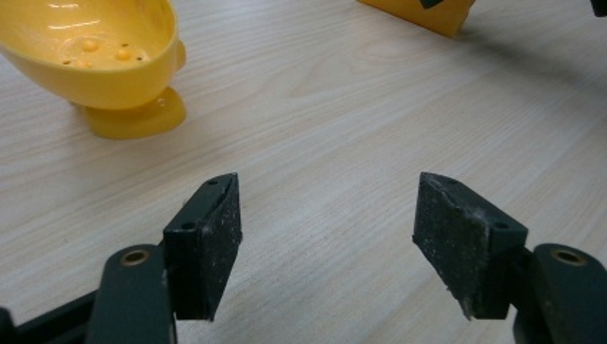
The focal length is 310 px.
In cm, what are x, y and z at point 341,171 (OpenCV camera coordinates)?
(2.1, -0.1, 17.6)

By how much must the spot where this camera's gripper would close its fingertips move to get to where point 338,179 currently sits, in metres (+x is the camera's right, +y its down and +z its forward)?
(0.010, -0.003, 0.058)

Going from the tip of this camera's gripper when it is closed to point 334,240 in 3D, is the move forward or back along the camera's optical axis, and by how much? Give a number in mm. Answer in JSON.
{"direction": "forward", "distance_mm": 34}

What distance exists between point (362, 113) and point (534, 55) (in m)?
0.23

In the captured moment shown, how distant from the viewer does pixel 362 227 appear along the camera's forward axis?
154 mm

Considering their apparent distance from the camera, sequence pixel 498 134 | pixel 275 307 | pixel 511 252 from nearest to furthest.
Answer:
pixel 511 252 < pixel 275 307 < pixel 498 134

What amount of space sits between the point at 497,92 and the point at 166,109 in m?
0.25

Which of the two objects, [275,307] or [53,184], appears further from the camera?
[53,184]

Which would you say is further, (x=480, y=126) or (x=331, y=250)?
(x=480, y=126)

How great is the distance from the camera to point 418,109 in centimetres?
22.4

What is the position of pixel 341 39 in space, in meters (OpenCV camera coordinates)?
(0.033, -0.118, 0.275)

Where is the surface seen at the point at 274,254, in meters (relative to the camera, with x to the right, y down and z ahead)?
(-0.013, 0.037, 0.139)

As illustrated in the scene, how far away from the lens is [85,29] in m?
0.18

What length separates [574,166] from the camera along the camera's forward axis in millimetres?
208

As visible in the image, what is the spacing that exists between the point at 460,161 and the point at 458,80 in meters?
0.10

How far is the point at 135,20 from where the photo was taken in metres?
0.18

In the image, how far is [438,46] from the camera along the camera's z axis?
295 mm

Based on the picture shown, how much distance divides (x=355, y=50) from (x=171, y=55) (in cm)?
17.5

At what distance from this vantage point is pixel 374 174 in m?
0.18

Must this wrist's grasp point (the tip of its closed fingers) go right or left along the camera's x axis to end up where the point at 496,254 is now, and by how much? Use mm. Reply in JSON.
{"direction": "right", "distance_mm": 32}

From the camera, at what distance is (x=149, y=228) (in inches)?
5.43

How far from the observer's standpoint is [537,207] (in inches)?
7.07

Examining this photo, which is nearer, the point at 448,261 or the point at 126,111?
the point at 448,261

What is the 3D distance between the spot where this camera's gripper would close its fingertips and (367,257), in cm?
4.9

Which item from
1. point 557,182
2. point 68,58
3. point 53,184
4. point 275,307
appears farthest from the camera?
point 557,182

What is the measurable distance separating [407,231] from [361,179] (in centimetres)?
3.7
